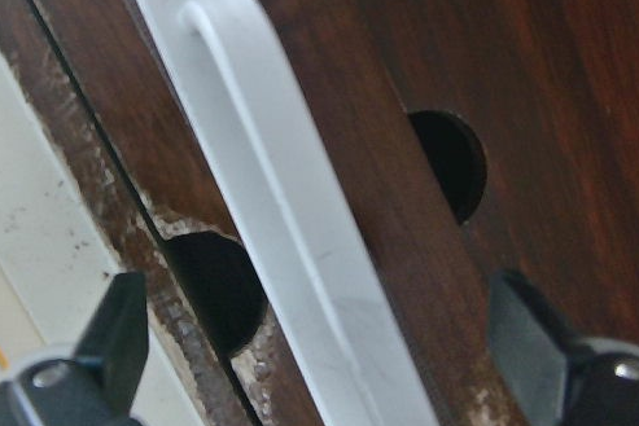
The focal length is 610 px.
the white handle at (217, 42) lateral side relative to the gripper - Left
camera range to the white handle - 5 inches
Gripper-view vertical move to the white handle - Up
